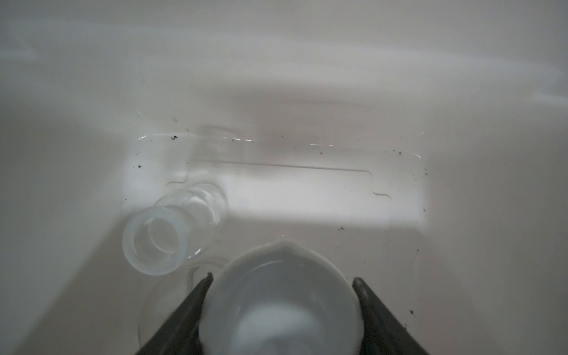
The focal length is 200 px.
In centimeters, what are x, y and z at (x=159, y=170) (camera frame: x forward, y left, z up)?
(18.4, 11.4, 0.5)

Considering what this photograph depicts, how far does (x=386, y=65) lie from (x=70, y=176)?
0.31 metres

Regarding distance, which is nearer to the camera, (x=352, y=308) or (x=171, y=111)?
(x=352, y=308)

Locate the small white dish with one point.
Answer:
[281,306]

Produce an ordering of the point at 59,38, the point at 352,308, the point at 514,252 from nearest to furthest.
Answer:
the point at 352,308 → the point at 59,38 → the point at 514,252

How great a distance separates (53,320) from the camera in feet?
0.61

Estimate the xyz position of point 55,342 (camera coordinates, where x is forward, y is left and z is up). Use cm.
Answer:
(18.6, 21.2, -14.5)

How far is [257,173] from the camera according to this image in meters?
0.19

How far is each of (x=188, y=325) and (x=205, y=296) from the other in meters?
0.01

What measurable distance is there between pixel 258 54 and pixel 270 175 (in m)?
0.10

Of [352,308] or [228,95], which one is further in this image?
[228,95]

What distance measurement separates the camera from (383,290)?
196mm

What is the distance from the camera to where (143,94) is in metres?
0.18

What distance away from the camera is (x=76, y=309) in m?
0.19

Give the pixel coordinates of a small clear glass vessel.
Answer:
[172, 234]

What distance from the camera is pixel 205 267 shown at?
189 millimetres

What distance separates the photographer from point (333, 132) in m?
0.19

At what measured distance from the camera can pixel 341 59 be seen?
0.19m

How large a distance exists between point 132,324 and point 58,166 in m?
0.15
